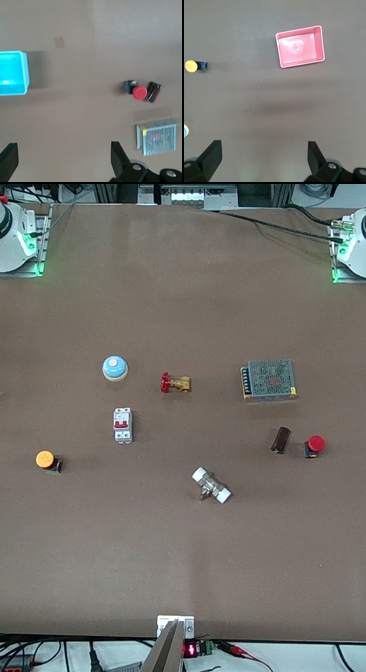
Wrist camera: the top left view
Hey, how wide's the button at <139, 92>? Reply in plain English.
About 4.0 cm, judging by the image.
